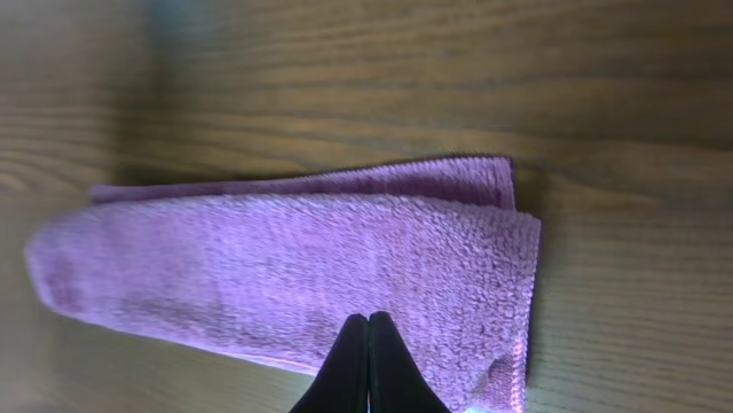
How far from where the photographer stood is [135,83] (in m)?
0.26

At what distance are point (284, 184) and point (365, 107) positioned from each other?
63 mm

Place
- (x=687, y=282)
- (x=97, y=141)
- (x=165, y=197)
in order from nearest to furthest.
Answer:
(x=687, y=282) < (x=165, y=197) < (x=97, y=141)

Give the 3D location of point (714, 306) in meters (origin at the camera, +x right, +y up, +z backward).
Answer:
(0.130, -0.038, -0.137)

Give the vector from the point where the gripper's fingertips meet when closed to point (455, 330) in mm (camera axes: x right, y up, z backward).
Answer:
(40, -20, -67)

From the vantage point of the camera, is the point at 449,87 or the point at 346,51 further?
the point at 346,51

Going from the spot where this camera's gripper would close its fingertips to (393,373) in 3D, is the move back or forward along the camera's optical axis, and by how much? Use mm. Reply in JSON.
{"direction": "back", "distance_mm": 32}

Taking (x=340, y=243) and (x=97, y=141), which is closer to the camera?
(x=340, y=243)

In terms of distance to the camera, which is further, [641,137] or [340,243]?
[340,243]

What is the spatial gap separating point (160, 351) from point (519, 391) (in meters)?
0.24

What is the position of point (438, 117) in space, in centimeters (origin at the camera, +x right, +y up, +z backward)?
(3.6, 4.1, -17.7)

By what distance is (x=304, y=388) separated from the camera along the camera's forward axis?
0.698ft

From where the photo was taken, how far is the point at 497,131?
16.6cm

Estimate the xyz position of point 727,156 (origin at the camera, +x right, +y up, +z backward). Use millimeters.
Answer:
(133, 17, -134)

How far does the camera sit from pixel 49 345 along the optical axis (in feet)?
1.05

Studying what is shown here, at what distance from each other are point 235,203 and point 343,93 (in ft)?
0.28

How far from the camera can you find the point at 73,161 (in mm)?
297

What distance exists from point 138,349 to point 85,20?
10.05 inches

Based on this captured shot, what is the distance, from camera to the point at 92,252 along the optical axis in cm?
26.2

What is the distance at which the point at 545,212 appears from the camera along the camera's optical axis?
0.522 feet

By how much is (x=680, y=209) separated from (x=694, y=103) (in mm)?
40

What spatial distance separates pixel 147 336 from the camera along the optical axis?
0.25 m

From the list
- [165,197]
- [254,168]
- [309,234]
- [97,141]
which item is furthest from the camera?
[97,141]

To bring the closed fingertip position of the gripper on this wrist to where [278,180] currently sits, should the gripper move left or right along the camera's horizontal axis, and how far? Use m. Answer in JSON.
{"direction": "left", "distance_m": 0.048}

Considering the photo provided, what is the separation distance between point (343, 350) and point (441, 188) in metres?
0.12

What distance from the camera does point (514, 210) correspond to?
0.16m

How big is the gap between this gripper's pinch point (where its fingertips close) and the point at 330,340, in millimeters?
105
